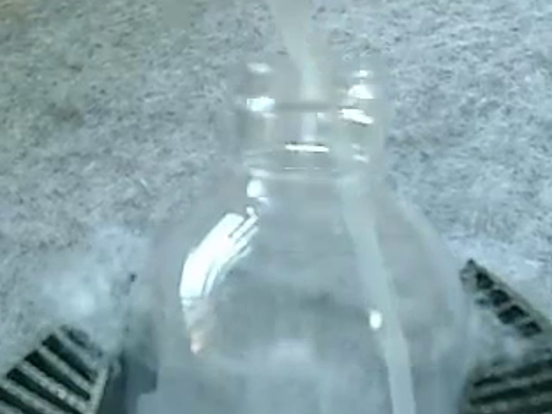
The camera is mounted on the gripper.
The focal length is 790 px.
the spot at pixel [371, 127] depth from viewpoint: 0.289 meters
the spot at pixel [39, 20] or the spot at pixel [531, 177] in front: the spot at pixel [531, 177]
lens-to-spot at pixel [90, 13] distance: 0.362 meters
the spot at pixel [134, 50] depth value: 0.338 meters
